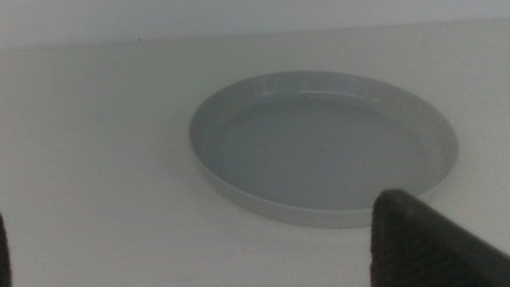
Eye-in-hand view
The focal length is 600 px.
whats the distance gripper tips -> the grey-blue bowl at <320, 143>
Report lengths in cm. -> 34.5 centimeters
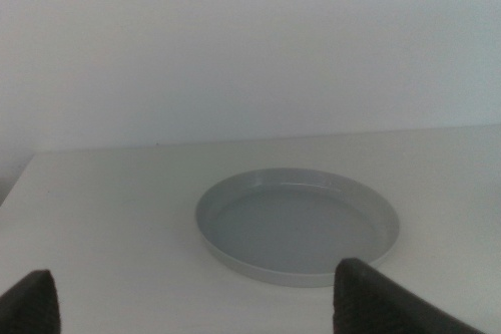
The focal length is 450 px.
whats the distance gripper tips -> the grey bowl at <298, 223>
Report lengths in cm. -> 34.5 centimeters
